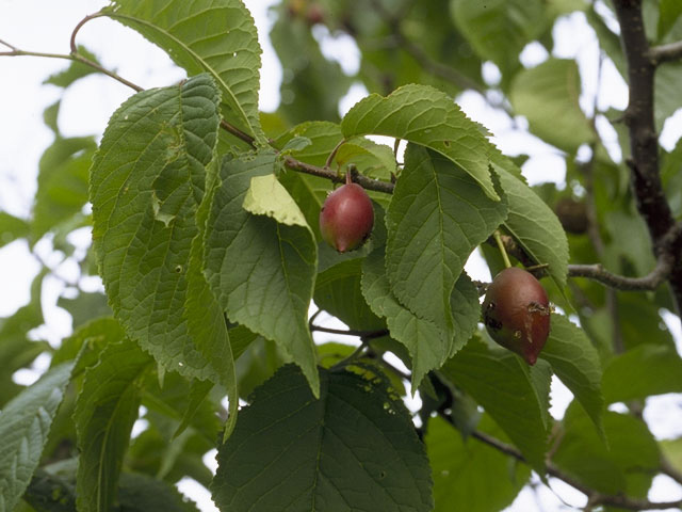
<question>I need the actual distance from the leaf stem at pixel (80, 27) to the green leaf at pixel (159, 222), not the on-screen one.</question>
<answer>10.3 cm</answer>
<question>Not the pixel distance, the real one: how far is the point at (260, 162) from the unripe plum at pixel (517, 313)?</question>
<answer>10.6 cm</answer>
<question>What depth does the camera see the green leaf at pixel (159, 222) at?</question>
<answer>45.5 cm</answer>
<question>What's the camera's distance to the point at (400, 125)?</question>
<answer>46.0 cm</answer>
<question>Give the 3D distance separating the point at (400, 125) and the point at (122, 242).</question>
<answer>10.9 cm</answer>
